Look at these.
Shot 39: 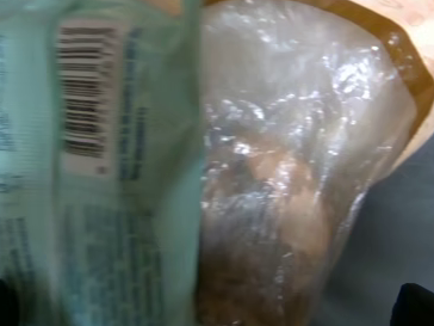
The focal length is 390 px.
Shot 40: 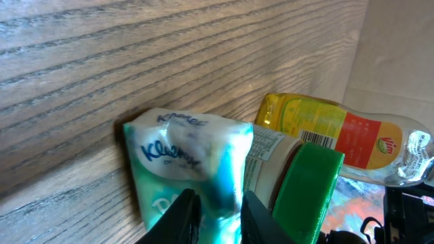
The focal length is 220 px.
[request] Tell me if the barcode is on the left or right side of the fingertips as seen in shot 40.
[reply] right
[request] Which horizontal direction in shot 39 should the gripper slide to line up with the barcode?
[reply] left
